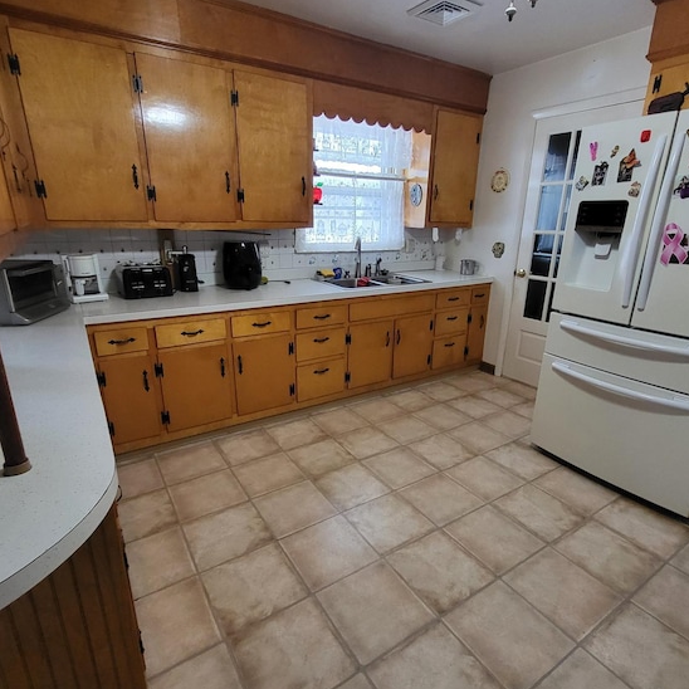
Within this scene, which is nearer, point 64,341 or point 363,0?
point 64,341

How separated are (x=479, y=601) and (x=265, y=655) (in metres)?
0.80

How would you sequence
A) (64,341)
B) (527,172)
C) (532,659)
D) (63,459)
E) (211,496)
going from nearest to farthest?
(63,459), (532,659), (64,341), (211,496), (527,172)

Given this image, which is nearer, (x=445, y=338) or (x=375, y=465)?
(x=375, y=465)

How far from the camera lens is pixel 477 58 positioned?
318 cm

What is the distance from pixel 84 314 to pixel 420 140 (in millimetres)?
2839

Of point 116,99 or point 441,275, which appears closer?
point 116,99

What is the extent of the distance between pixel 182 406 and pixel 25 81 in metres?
1.79

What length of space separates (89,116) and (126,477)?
1.91m

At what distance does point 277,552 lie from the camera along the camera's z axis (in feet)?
5.98

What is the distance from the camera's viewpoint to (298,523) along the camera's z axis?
2.00 m

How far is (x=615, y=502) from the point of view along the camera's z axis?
2.14 metres

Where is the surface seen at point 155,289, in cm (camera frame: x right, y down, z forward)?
(-115, -33, 266)

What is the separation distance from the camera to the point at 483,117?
3.66m

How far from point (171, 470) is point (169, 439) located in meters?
0.24

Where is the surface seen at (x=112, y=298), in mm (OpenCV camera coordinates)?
(-1401, -276, 2649)

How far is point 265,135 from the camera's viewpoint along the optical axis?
273 cm

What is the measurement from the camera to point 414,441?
2.73 meters

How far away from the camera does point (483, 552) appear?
1.81m

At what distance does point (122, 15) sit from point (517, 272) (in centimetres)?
309

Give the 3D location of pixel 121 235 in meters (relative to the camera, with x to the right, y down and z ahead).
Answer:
(-1.41, -0.69, 2.78)

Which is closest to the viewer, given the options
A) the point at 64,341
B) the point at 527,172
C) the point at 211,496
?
the point at 64,341

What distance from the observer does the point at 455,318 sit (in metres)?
3.67
